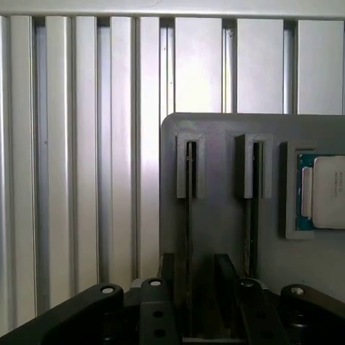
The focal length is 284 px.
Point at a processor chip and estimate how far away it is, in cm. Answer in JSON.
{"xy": [342, 192], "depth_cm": 16.2}
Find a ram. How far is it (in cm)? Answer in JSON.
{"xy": [190, 209], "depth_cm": 16.2}
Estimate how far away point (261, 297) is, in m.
0.095
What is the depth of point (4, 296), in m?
0.174
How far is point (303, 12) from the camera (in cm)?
17.8
